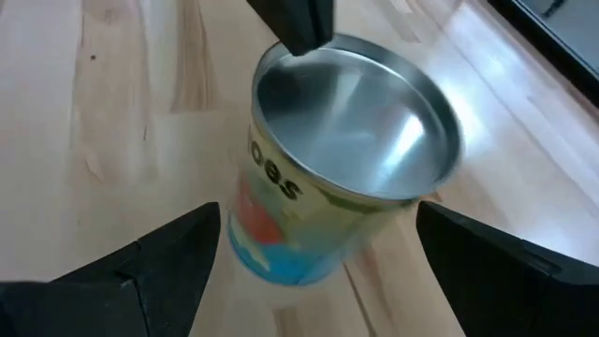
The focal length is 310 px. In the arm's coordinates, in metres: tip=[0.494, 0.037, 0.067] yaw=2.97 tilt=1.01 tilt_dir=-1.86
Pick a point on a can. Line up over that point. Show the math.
Can: pixel (337, 159)
Where the gripper would land: (326, 220)
Gap right in the picture ≈ -0.005 m, ignoring height (the point only appears right of the landing spot because of the viewpoint)
Gap up in the picture ≈ 0.004 m
Picture right, in the arm's axes = (cos(yaw), sin(yaw)) = (cos(2.97), sin(2.97)) = (-0.985, 0.171)
Picture up, in the arm's axes = (-sin(yaw), cos(yaw)) = (-0.171, -0.985)
Move = gap right × picture right + gap up × picture up = -0.005 × (-0.985, 0.171) + 0.004 × (-0.171, -0.985) = (0.004, -0.005) m
Goal = tip + move = (0.494, 0.037) + (0.004, -0.005) = (0.498, 0.032) m
Length of the move = √(0.004² + (-0.005)²) = 0.006 m
Lined up to begin with (within 0.02 m)? 0.006 < 0.02, so yes
